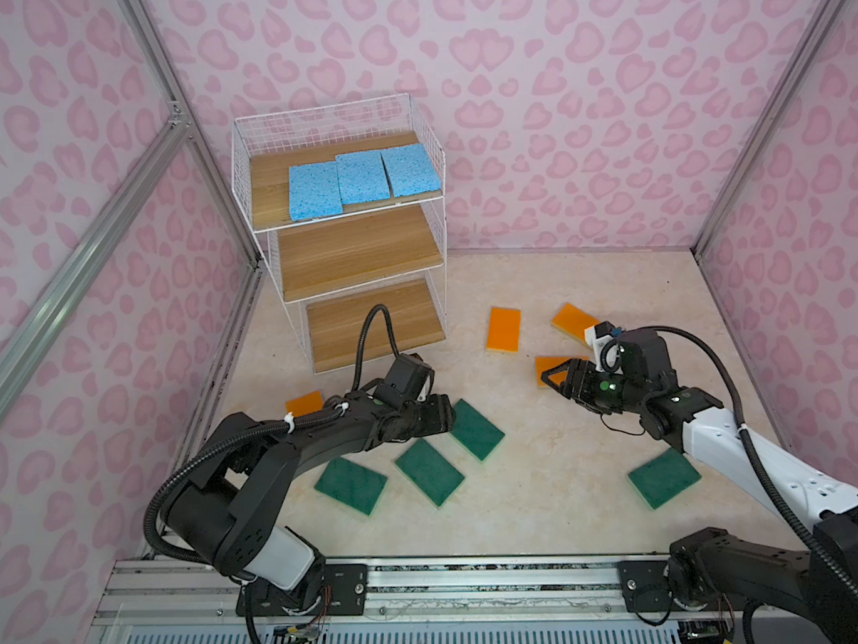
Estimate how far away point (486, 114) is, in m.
0.985
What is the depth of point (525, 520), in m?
0.820
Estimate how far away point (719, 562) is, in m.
0.605
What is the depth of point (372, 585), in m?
0.764
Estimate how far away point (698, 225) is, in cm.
121.1
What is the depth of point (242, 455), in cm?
50.4
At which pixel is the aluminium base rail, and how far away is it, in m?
(559, 599), 0.741 m
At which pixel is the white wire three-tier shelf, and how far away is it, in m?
(348, 199), 0.718 m
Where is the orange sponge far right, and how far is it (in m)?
(570, 318), 1.086 m
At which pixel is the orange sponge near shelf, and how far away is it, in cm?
(504, 325), 107.3 cm
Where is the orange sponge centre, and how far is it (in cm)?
(558, 377), 81.5 cm
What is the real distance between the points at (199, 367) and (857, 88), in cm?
137.0
